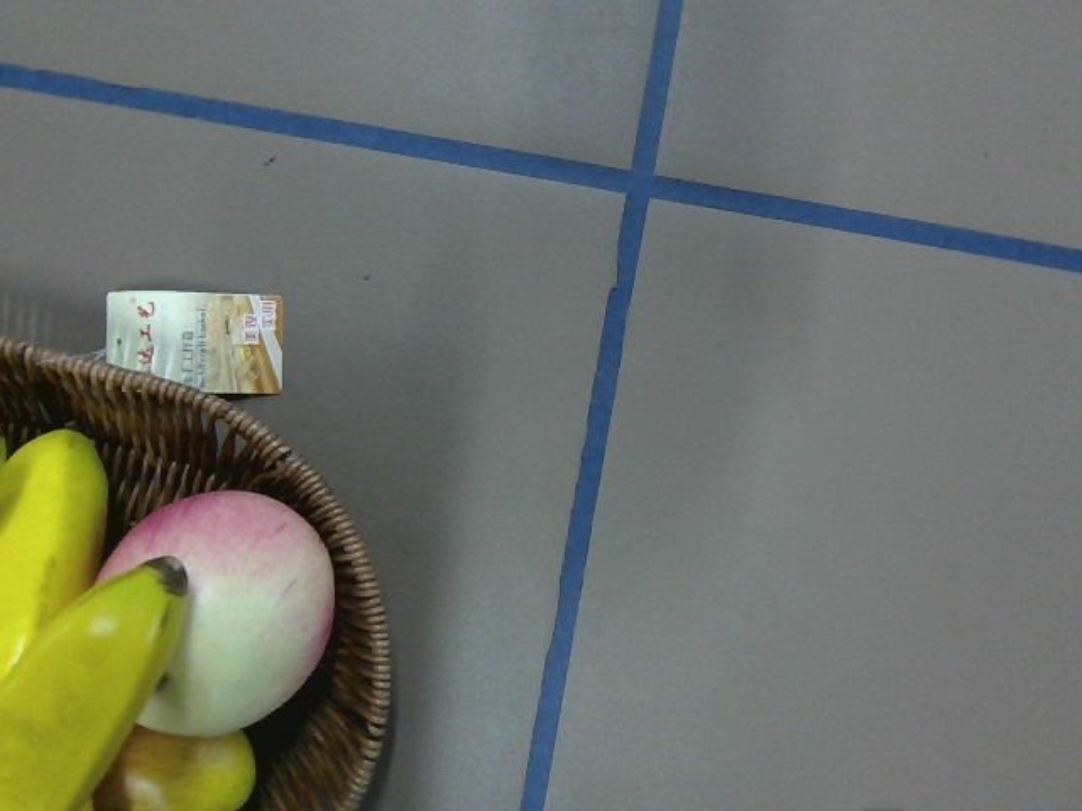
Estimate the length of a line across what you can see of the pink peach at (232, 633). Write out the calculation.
Physical size ≈ 8.1 cm
Opposite edges: (193, 496), (257, 720)
Apparent size = √((257 − 193)² + (720 − 496)²) = 233 px
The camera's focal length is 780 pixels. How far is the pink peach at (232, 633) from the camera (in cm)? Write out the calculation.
Depth = focal length × physical size / apparent size = 780 × 8.1 / 233 = 27.1 cm
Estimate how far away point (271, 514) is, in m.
0.279
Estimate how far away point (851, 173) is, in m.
0.340
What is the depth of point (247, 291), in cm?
33.8
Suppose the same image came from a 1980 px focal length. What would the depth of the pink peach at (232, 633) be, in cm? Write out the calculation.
Depth = focal length × physical size / apparent size = 1980 × 8.1 / 233 = 68.8 cm
